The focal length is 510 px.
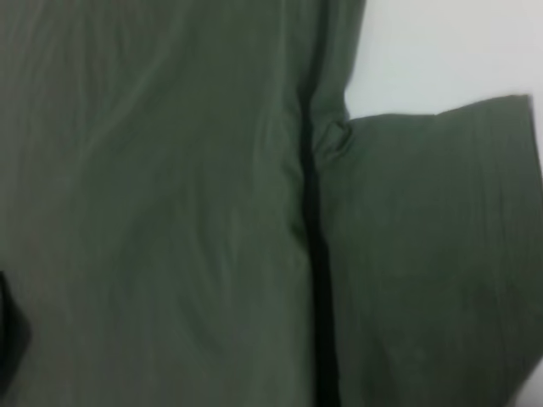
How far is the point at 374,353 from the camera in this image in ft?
0.732

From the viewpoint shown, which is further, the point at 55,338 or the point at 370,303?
the point at 55,338

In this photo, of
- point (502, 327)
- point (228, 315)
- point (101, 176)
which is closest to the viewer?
point (502, 327)

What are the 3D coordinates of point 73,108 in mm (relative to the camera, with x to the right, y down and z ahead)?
(-157, -75, 401)

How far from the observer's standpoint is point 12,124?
462mm

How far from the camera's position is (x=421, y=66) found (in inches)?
8.95

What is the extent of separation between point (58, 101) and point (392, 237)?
31.2cm

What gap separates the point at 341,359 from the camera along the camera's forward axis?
0.231 metres

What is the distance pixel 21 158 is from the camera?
1.453 ft

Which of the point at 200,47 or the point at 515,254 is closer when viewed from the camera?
the point at 515,254

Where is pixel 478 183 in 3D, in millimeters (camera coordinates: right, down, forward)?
(80, -9, 205)

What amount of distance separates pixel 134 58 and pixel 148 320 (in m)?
0.179

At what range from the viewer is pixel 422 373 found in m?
0.210

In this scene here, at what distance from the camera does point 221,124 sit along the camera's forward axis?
29.3 cm

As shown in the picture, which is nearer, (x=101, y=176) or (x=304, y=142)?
(x=304, y=142)

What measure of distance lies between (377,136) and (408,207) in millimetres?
36

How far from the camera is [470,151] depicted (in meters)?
0.209

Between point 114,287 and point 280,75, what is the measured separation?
0.176 metres

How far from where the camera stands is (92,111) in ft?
1.255

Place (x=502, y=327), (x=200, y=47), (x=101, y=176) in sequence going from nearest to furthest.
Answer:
(x=502, y=327)
(x=200, y=47)
(x=101, y=176)

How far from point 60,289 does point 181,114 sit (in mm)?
164

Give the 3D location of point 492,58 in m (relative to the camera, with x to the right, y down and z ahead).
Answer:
(0.087, -0.059, 0.209)

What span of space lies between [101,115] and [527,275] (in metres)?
0.300
